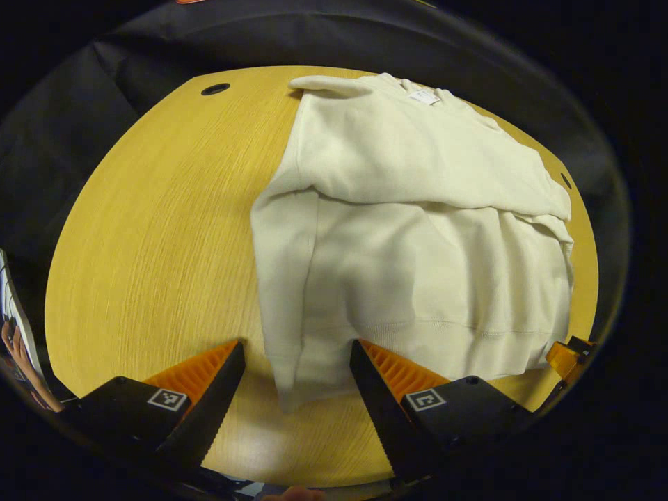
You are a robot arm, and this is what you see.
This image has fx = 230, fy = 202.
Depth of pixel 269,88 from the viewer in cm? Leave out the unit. 23.6
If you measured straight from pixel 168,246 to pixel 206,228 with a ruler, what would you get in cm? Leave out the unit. 4.4
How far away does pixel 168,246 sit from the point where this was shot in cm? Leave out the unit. 16.0
